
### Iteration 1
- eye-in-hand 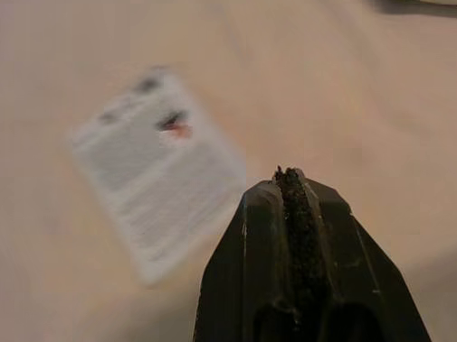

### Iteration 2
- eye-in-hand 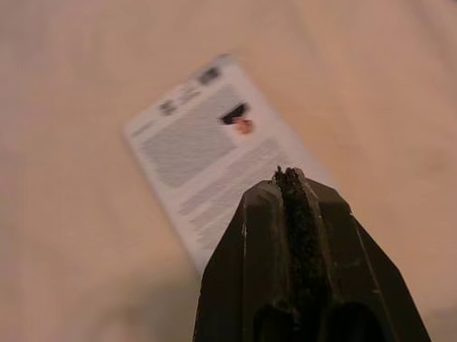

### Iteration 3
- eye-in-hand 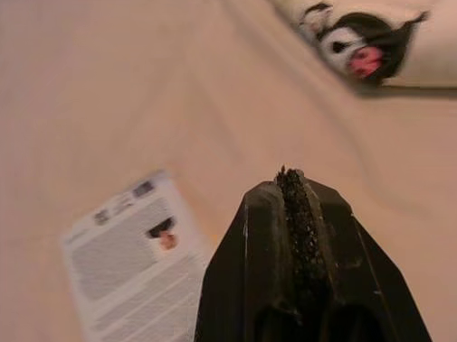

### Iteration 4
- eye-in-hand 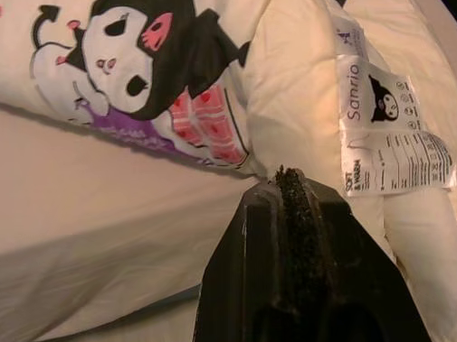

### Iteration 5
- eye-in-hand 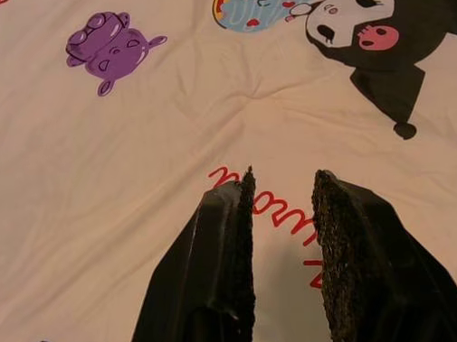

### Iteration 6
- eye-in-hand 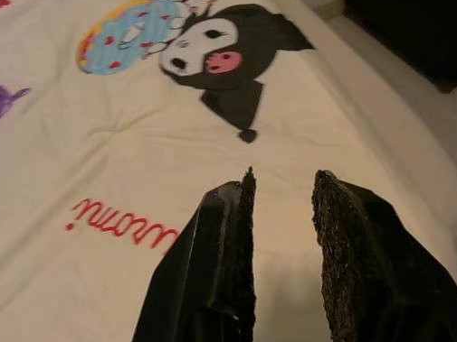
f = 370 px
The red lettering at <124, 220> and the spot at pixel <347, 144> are 0.18 m apart.
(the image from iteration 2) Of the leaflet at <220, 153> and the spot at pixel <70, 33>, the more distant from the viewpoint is the spot at pixel <70, 33>.
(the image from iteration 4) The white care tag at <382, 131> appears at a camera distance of 0.23 m.
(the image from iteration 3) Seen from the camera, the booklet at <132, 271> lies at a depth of 0.34 m.
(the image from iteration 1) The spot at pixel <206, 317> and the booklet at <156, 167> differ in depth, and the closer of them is the spot at pixel <206, 317>.
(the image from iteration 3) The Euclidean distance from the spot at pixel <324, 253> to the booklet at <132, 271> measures 0.30 m.
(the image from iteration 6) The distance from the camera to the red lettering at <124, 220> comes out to 0.29 m.
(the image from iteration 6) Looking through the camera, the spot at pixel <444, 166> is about 0.33 m away.
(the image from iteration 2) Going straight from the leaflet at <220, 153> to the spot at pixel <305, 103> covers 0.09 m.
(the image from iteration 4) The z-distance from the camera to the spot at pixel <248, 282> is 0.06 m.
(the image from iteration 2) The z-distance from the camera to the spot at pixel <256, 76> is 0.34 m.
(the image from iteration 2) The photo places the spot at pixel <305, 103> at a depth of 0.32 m.
